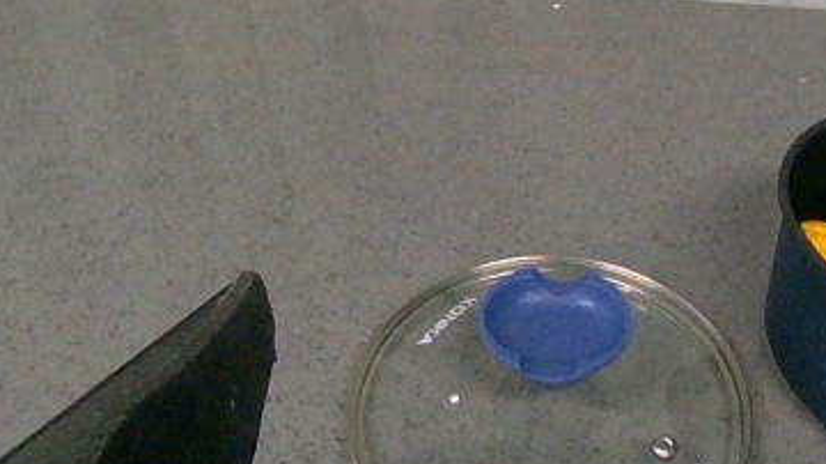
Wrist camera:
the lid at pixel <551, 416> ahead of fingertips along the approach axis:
19 cm
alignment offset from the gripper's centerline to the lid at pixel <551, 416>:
1 cm left, then 23 cm down
